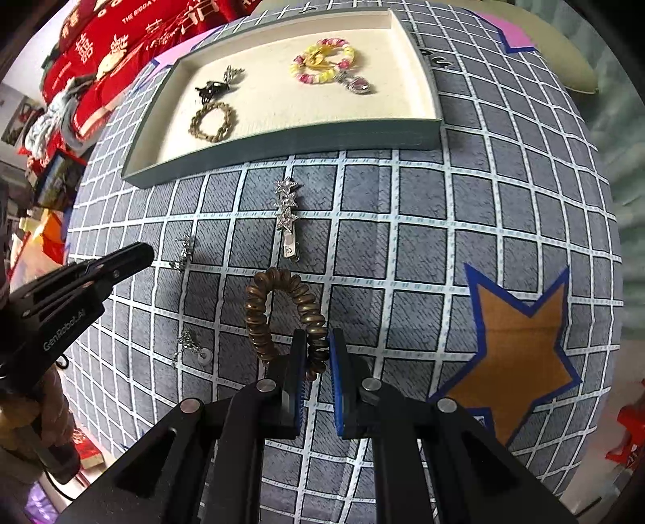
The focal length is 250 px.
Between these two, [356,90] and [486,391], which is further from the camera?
[356,90]

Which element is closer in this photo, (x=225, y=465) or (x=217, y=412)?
(x=225, y=465)

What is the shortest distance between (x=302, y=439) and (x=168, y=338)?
0.139 m

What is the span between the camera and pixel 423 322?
14.2cm

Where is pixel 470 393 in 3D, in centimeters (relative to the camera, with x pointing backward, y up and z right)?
(-12.8, -7.9, 10.3)

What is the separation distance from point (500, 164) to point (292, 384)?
203mm

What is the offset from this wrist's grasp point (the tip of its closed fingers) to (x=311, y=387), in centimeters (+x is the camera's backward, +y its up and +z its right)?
(-2.4, -3.8, -0.4)

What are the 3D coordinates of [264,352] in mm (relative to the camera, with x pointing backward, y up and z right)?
(-117, -38, -26)

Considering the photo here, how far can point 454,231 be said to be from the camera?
143 mm

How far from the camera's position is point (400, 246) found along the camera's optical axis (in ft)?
0.492

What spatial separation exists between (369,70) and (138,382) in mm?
381

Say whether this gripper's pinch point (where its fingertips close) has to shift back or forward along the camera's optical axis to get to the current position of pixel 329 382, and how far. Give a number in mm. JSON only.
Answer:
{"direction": "forward", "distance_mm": 22}

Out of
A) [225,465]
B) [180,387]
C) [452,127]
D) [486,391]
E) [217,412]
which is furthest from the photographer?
[180,387]

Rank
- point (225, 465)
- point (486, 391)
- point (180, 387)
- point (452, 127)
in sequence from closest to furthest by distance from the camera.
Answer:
point (225, 465)
point (486, 391)
point (452, 127)
point (180, 387)

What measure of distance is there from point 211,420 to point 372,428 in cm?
4.9

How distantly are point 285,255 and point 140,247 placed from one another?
110mm

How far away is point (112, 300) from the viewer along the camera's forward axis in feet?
0.691

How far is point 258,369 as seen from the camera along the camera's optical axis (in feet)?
0.534

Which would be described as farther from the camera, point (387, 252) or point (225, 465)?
point (387, 252)

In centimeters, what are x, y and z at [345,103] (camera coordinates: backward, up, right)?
(-16.8, 14.2, 2.4)

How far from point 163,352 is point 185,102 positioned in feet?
0.928

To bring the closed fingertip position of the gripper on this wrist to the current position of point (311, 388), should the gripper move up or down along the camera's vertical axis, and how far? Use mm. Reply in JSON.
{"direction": "down", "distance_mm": 38}

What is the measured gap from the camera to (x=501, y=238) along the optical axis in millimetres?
135

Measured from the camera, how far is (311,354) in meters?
0.115

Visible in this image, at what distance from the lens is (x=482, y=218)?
0.139 m

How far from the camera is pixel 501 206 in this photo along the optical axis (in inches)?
5.36

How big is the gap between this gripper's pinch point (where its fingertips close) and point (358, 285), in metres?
0.046
